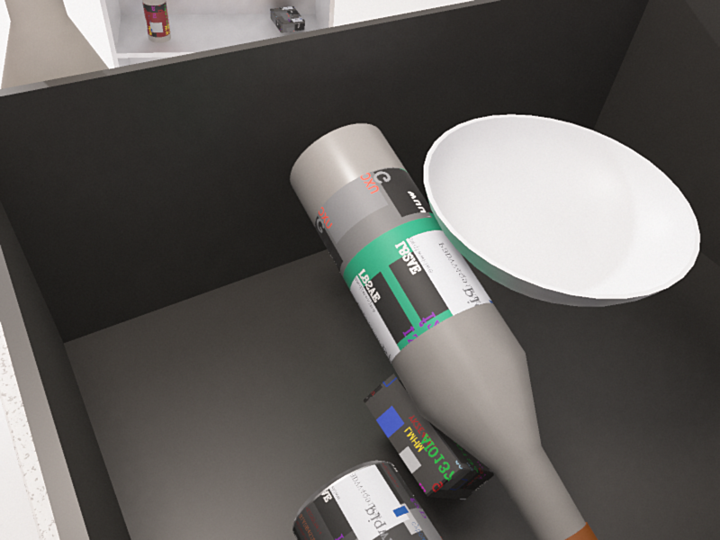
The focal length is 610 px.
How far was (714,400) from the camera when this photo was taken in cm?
50.7

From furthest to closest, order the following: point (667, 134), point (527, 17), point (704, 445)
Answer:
point (667, 134) > point (527, 17) > point (704, 445)

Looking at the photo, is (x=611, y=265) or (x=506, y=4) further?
(x=506, y=4)

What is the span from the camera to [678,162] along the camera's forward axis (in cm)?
62.1

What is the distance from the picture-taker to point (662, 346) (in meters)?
0.541

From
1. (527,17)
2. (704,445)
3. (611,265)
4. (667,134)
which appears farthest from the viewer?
(667,134)

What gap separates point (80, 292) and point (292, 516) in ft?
0.749

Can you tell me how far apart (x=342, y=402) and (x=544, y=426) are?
158 mm

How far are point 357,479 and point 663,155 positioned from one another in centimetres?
48.2

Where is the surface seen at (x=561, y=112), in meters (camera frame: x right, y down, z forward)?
(0.210, -0.165, 0.640)

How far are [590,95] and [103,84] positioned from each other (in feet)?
1.620

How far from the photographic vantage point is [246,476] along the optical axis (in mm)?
428

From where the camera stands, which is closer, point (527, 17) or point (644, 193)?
point (644, 193)

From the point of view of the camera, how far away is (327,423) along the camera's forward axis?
46.1 centimetres

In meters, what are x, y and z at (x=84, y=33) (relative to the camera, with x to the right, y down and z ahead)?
(-0.942, -0.807, 2.093)

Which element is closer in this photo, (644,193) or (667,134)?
(644,193)

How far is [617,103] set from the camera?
659 millimetres

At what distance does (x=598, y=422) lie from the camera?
1.583 ft

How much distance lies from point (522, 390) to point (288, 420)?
18.5cm

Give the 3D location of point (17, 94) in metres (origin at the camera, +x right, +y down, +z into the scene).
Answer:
(-0.192, -0.098, 0.344)

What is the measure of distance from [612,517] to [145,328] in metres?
0.384

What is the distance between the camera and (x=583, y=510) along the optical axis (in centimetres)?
43.2

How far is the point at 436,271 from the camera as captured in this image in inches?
14.70
